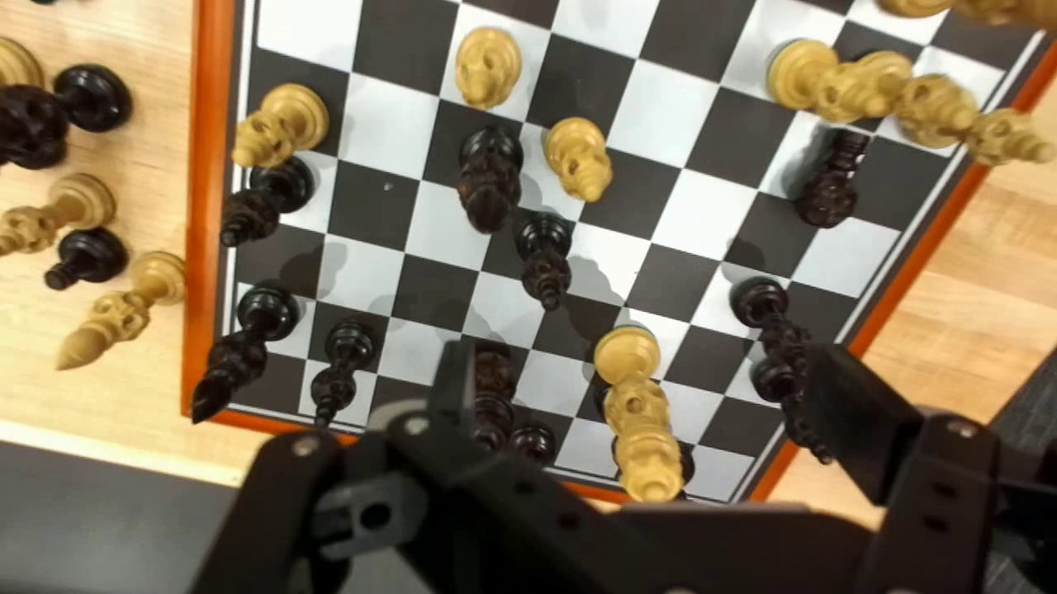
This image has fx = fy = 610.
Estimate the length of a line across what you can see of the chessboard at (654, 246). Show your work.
Real size ≈ 37.9 cm
Opposite edges: (189, 235), (927, 254)
Size in pixels = √((927 − 189)² + (254 − 235)²) = 738 px
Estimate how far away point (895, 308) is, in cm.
33.0
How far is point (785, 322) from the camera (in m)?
0.282
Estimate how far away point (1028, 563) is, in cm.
11.2
